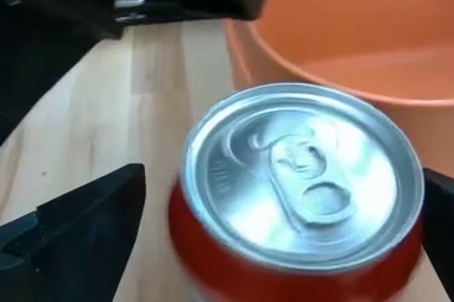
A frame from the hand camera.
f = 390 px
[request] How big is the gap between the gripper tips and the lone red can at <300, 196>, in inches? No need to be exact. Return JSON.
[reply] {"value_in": 1}
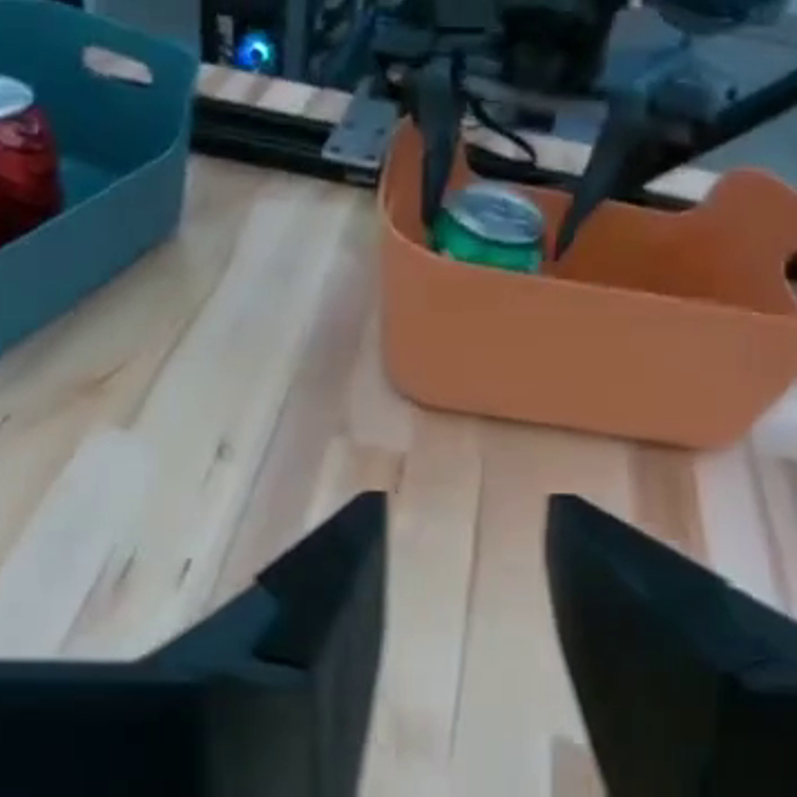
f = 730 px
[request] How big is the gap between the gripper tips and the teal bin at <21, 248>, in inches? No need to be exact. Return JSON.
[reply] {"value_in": 15}
